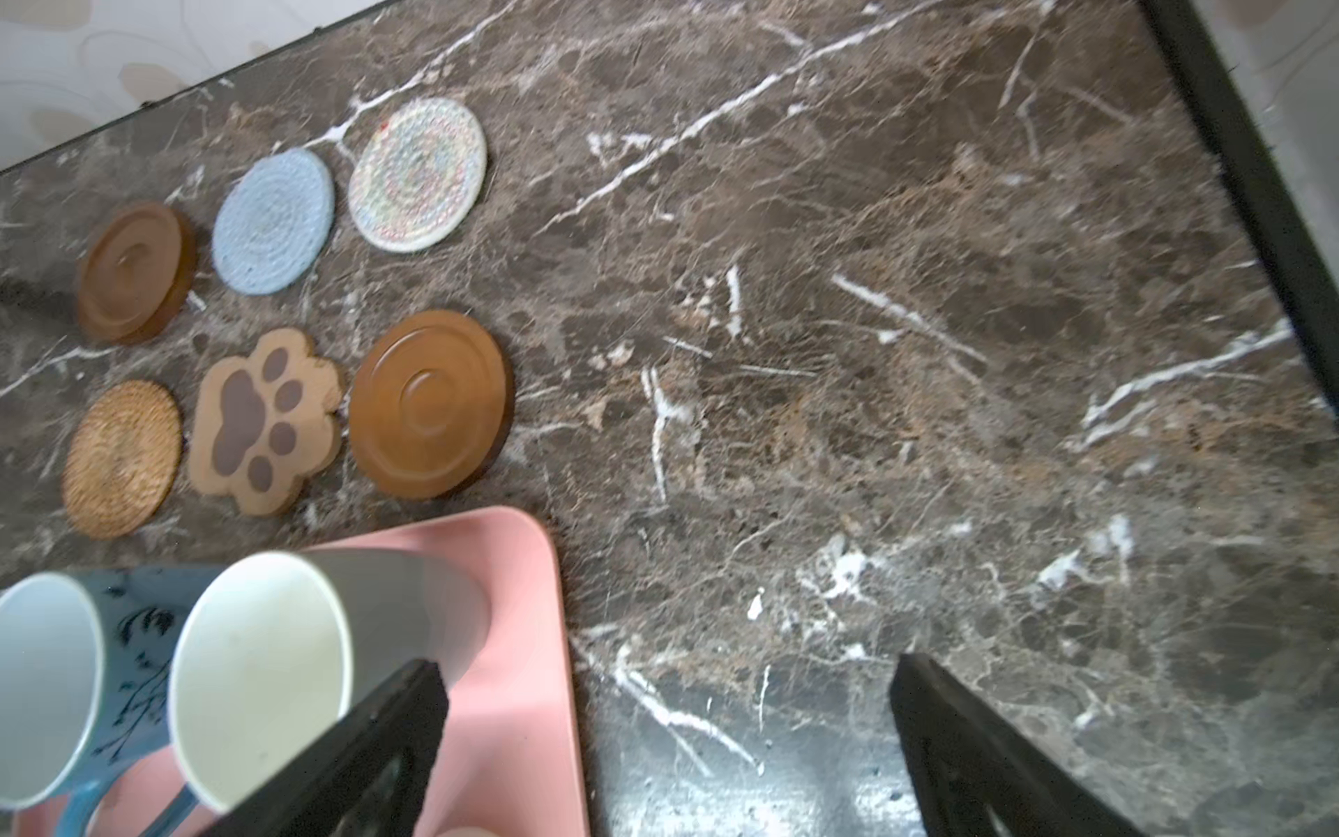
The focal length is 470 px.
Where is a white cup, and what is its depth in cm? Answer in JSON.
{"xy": [304, 626], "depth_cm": 20.8}
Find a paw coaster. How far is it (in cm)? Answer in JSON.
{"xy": [267, 434], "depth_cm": 31.1}
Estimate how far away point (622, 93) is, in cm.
30.4
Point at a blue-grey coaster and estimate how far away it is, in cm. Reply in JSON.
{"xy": [276, 216], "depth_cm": 34.6}
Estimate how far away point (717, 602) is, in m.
0.24
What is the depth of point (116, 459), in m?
0.34
